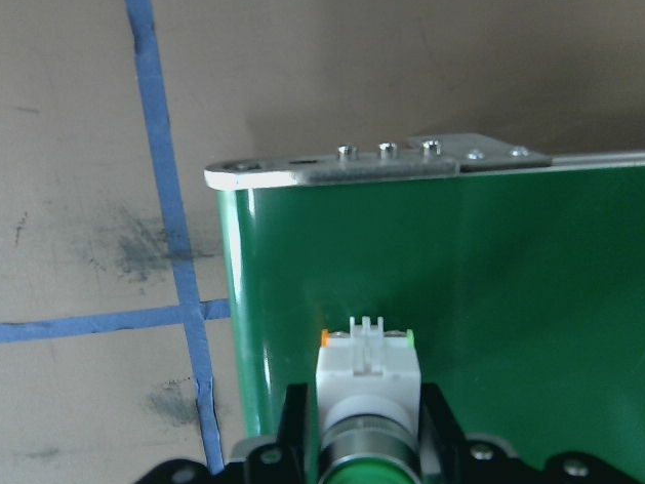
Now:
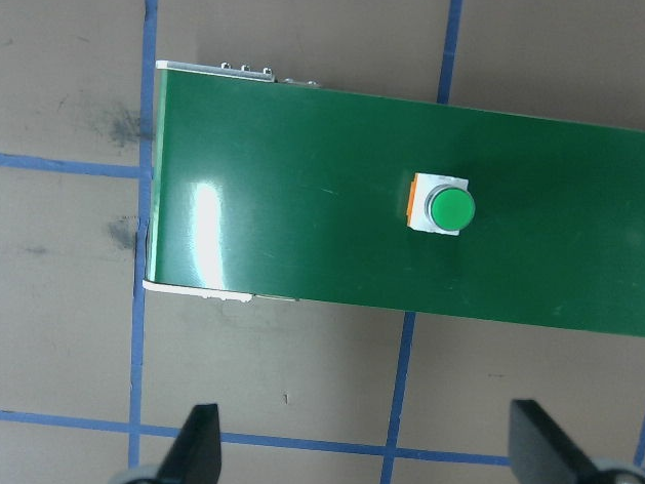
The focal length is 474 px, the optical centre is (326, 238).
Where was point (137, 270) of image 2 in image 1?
[209, 448]
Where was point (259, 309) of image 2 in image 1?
hidden
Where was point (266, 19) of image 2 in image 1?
[363, 14]
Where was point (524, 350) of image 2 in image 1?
out of view
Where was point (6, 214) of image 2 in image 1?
out of view
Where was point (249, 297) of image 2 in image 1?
out of view
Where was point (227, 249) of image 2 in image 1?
hidden
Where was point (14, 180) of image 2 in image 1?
out of view
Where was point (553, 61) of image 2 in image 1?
out of view
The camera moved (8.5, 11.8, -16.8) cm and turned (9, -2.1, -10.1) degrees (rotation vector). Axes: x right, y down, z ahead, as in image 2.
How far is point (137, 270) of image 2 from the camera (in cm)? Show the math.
In image 1: (209, 448)
Lens distortion: small
With the camera's turn undone = (209, 448) rotated by (-9, 2.1, 10.1) degrees = (174, 516)
Disparity in y = 516 - 270 = 246 px
Pixels from centre = 516 - 238 = 278 px
Depth = (focal length * move down - pixels from centre * move ahead) / disparity = (474 * 11.8 - 278 * (-16.8)) / 246 = (5593.2 - (-4670.4)) / 246 = 10263.6 / 246 = 41.7 cm
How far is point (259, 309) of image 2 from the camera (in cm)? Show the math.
In image 1: hidden, so can't triangulate
Depth: about 42.3 cm
